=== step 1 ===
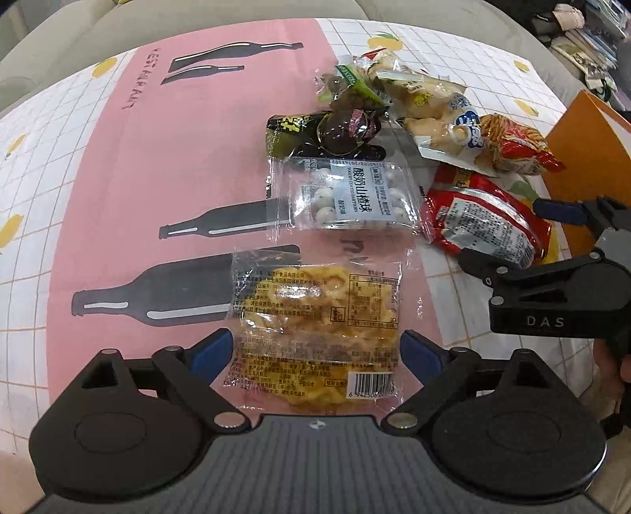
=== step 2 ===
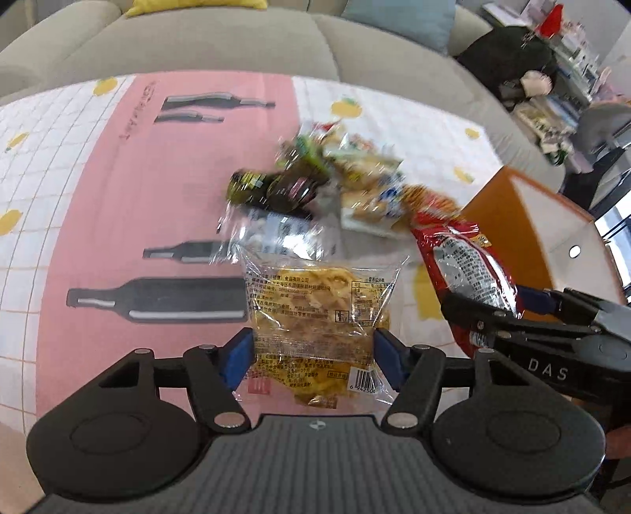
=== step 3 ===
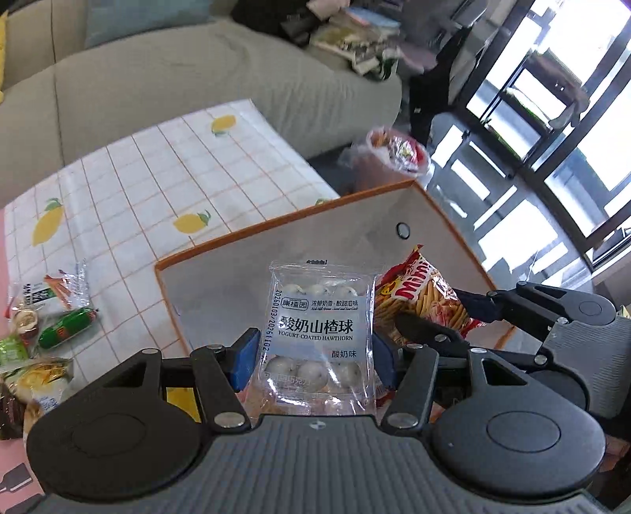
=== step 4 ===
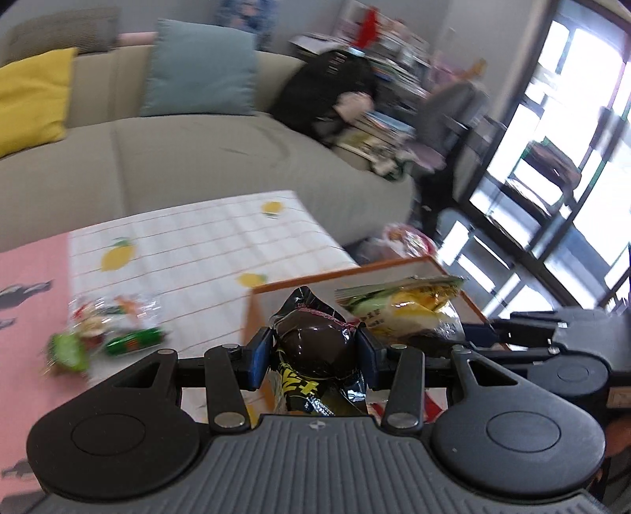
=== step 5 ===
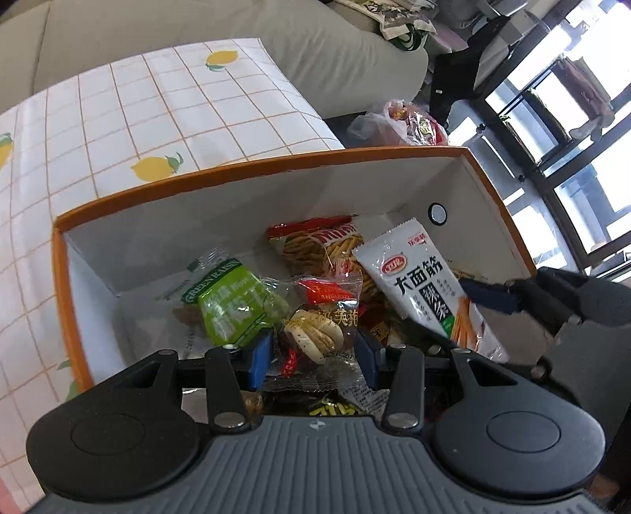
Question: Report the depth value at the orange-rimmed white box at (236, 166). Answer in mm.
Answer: ~123 mm

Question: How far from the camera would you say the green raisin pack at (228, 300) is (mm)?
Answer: ~151 mm

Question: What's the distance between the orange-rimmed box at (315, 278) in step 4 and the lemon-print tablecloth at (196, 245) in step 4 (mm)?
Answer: ~249 mm

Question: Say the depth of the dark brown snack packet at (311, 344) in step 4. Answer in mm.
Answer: ~126 mm

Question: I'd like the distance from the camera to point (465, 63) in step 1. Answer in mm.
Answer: ~333 mm

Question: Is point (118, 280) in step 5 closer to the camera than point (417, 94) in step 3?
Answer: yes

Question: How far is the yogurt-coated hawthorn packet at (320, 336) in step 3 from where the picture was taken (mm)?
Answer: ~136 mm

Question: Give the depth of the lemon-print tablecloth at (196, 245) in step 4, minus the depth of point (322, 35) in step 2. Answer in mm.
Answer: -188 mm

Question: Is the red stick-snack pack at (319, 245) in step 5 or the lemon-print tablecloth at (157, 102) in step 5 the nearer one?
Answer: the red stick-snack pack

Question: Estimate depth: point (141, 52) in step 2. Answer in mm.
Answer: ~412 mm

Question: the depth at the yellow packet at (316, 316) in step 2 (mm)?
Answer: ~144 mm

